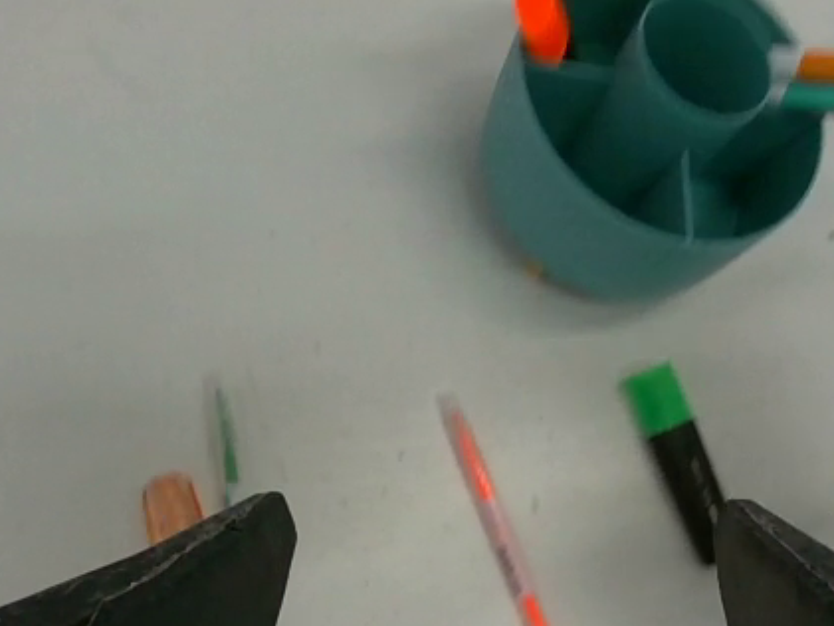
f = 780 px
Measured against the claw, the thin green pencil lies left.
Projected onto the approach axis, the distance from the fingertips to the round teal organizer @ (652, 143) comes to 22.3 cm.
The forward offset of the orange-capped highlighter @ (543, 14) from the gripper's fingertips along the approach axis is 23.4 cm.
Compared with the fingertips, the orange-capped highlighter @ (543, 14) sits off to the side by 1.0 cm right.
Right now, the green-capped black highlighter @ (678, 456) is 25.7 cm from the gripper tips.
The thin green pencil lies ahead of the gripper tips, along the gripper axis, by 12.1 cm.
